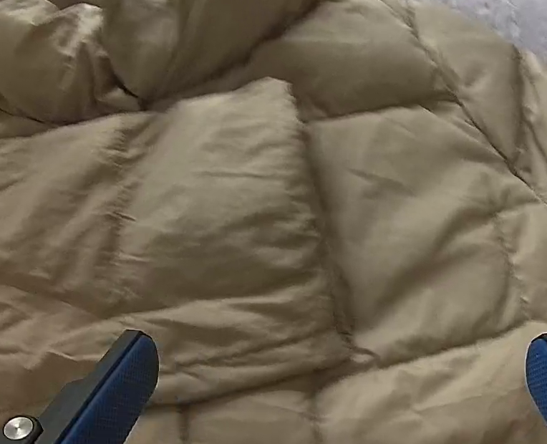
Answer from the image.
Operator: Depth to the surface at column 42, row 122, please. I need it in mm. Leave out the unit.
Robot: 236
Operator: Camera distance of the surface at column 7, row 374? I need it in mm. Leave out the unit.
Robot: 176
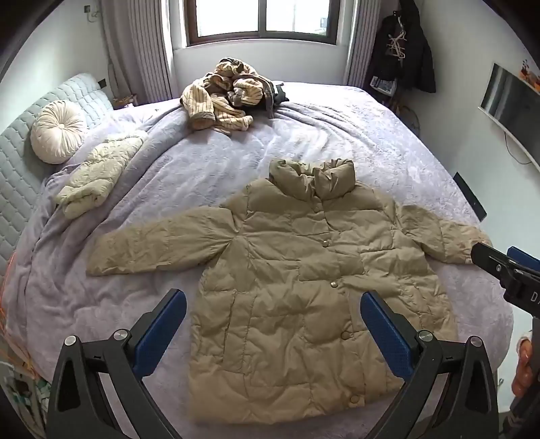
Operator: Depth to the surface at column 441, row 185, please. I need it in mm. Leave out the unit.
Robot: 492
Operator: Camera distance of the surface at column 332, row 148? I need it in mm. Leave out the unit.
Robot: 703
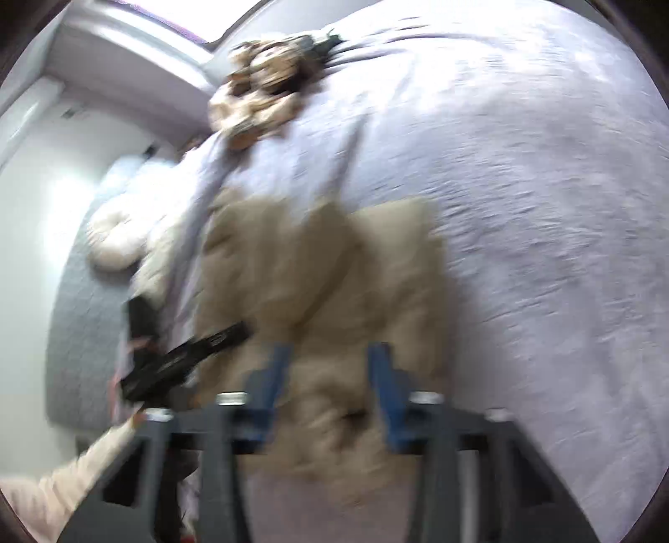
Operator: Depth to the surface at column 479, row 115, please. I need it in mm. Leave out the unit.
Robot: 242
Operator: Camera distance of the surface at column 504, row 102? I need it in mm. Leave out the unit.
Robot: 218
